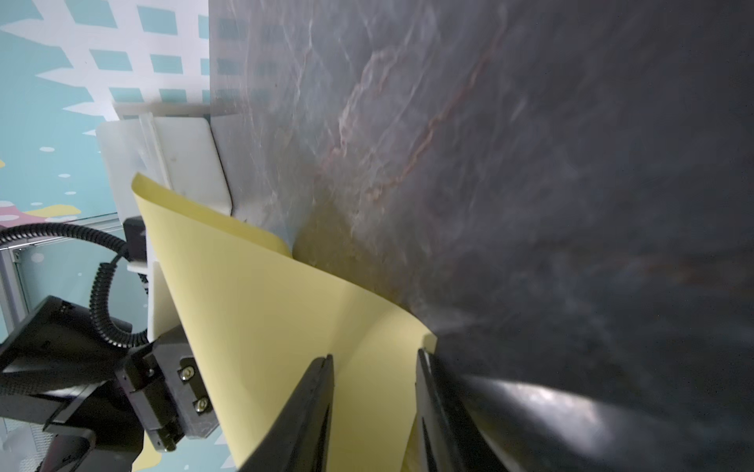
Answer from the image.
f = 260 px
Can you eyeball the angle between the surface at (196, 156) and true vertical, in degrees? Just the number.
3

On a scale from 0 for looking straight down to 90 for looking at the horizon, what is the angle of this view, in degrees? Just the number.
57

